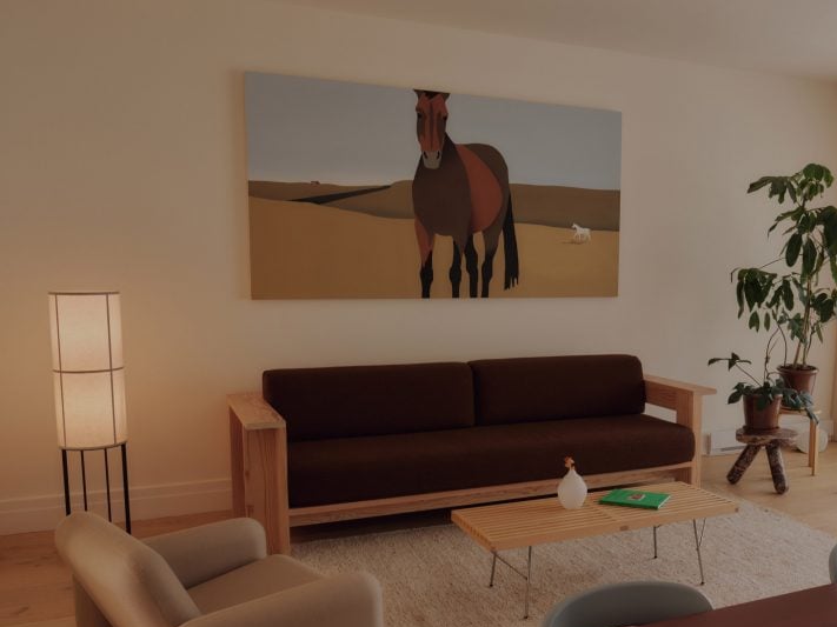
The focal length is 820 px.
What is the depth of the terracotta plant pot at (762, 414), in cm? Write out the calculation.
Opposite edges: (743, 412), (781, 412)
Real size ≈ 22.8 cm
Size in the image = 781 − 743 = 38 px
Distance from the camera = focal length × real size ÷ size in the image = 820 × 22.8 ÷ 38 = 492.0 cm
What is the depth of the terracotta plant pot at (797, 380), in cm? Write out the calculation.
Opposite edges: (777, 370), (817, 370)
Real size ≈ 25.4 cm
Size in the image = 817 − 777 = 40 px
Distance from the camera = focal length × real size ÷ size in the image = 820 × 25.4 ÷ 40 = 520.7 cm
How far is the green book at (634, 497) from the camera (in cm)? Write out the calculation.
Opposite edges: (603, 496), (666, 502)
Real size ≈ 26.9 cm
Size in the image = √((666 − 603)² + (502 − 496)²) = 63 px
Distance from the camera = focal length × real size ÷ size in the image = 820 × 26.9 ÷ 63 = 350.1 cm
